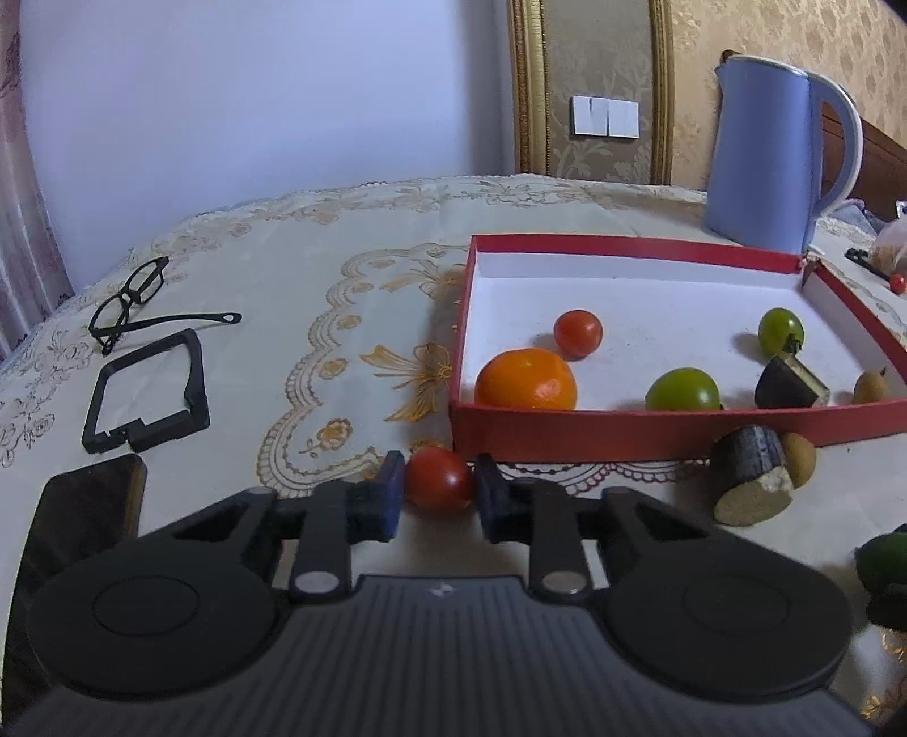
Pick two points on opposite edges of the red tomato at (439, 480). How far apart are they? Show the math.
Real span ≈ 2.4 cm
Edges: (439, 448), (439, 511)
Span in the image = 511 − 448 = 63 px
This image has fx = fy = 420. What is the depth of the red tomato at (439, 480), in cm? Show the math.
Distance = focal length × real span ÷ span in the image = 420 × 2.4 ÷ 63 = 16.0 cm
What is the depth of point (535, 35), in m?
0.667
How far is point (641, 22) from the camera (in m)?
0.665
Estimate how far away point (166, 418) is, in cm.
20.2
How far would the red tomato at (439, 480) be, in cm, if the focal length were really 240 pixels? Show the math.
Distance = focal length × real span ÷ span in the image = 240 × 2.4 ÷ 63 = 9.1 cm
